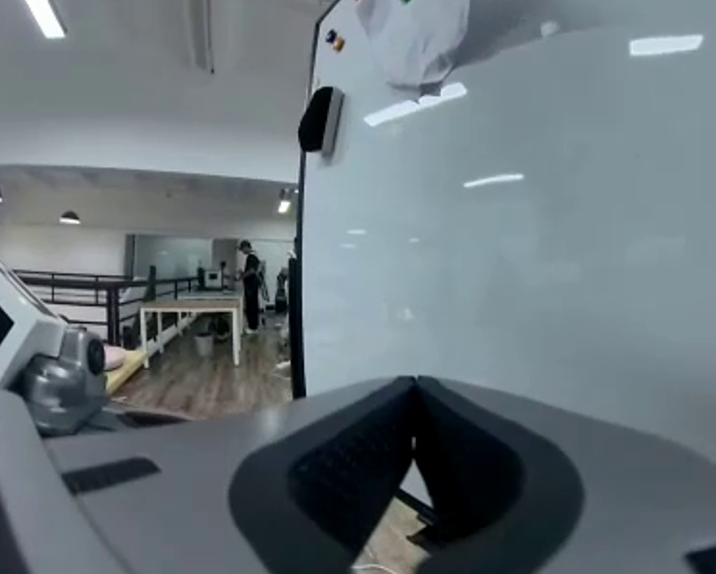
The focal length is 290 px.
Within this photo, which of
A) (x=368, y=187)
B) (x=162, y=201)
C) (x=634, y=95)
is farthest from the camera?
(x=162, y=201)

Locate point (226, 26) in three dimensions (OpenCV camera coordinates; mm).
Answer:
(-1290, -2196, 1916)

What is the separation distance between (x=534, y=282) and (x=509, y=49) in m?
0.219

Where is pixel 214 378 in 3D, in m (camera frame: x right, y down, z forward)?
(-1.494, 0.967, 3.000)

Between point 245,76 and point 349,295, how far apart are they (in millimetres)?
3333

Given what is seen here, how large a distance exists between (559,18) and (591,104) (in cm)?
9.5

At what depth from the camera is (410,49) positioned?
0.285m

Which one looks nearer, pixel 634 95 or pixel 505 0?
pixel 634 95

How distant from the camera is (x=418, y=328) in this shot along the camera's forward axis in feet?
1.034

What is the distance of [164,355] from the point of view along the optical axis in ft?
11.854

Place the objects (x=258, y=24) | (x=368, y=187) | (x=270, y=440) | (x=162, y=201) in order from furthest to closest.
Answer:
(x=162, y=201), (x=258, y=24), (x=368, y=187), (x=270, y=440)

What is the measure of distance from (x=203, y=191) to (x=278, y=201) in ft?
3.975

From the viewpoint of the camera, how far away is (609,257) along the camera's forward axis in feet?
0.504

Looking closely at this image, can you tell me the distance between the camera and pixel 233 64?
243.7cm

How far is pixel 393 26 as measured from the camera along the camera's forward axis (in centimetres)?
31.3

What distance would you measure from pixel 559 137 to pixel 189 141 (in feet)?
10.745

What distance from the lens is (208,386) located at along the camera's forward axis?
9.161ft

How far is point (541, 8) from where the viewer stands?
153 millimetres

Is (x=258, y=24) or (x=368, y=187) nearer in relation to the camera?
(x=368, y=187)

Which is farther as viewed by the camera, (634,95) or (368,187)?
(368,187)

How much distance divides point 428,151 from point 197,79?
11.109 feet

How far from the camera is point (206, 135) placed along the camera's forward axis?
2.601m

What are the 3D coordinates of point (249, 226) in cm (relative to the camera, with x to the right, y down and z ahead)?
(-179.5, -94.3, 468.4)
